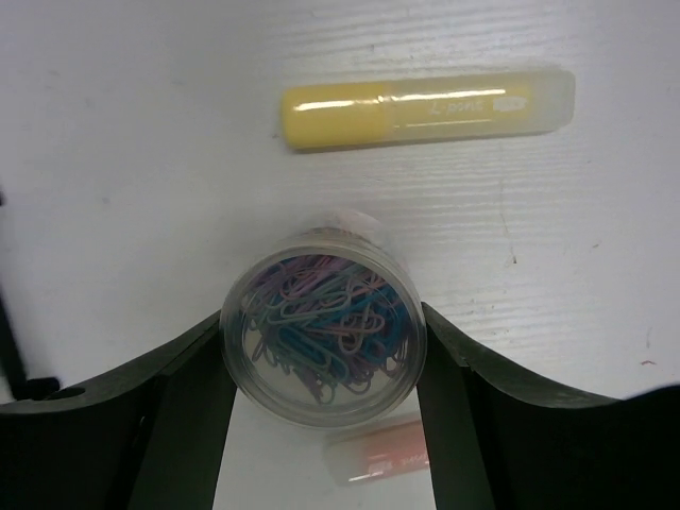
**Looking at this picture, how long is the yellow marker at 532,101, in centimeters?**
Roughly 11.9 cm

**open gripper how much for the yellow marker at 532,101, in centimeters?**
Roughly 2.4 cm

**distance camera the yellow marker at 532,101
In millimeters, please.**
Roughly 164 mm

